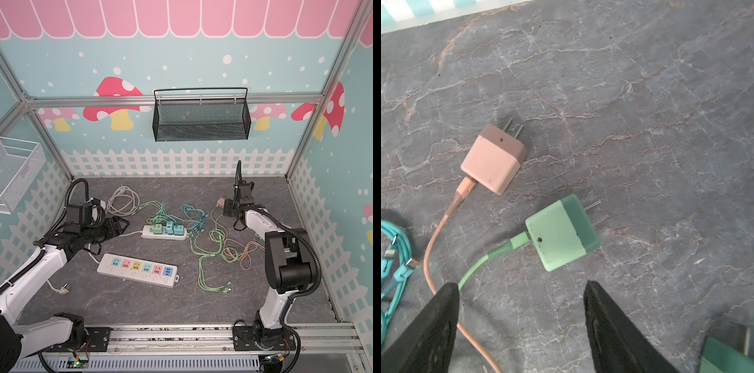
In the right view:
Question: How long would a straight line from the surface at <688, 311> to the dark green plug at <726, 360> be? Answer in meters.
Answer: approximately 0.03 meters

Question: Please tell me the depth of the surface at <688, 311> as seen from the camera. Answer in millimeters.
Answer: approximately 181 millimeters

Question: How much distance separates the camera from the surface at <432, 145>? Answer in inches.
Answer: approximately 7 inches

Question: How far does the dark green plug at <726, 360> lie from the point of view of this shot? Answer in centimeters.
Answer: approximately 16 centimeters

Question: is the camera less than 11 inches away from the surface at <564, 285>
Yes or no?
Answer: yes

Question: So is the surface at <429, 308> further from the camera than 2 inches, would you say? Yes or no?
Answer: yes

